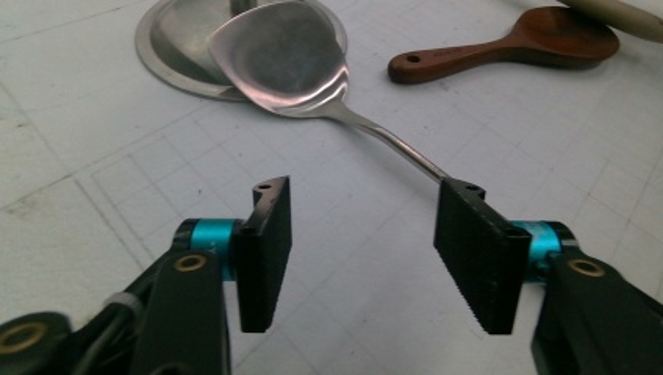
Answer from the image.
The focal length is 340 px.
> If the picture were rotated 90 degrees to the left, would the cream utensil handle at <641, 28> sit above or below the brown wooden handle at <418, 66>?
above
> Looking from the camera, should the label 'the brown wooden handle at <418, 66> is on the right of the cream utensil handle at <641, 28>' be rejected?
yes
